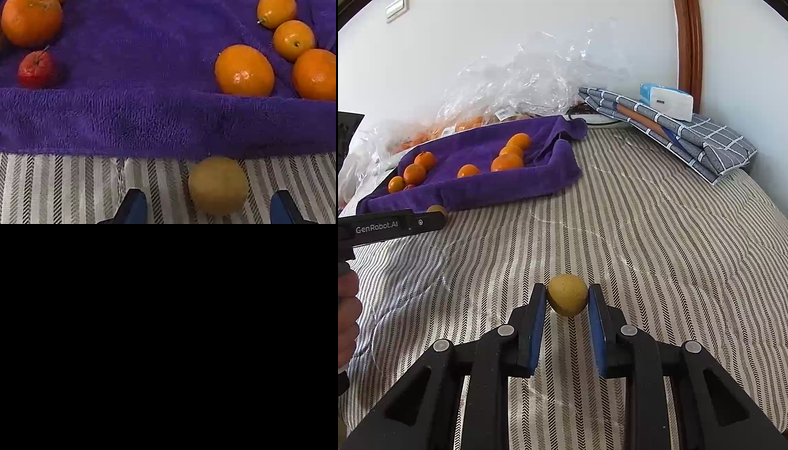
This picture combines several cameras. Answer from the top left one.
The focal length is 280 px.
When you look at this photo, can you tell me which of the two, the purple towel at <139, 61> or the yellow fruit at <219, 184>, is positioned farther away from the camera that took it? That's the purple towel.
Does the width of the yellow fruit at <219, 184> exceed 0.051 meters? No.
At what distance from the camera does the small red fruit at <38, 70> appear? The camera is 12.7 centimeters from the small red fruit at <38, 70>.
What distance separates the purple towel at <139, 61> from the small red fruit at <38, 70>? I get 6.3 centimeters.
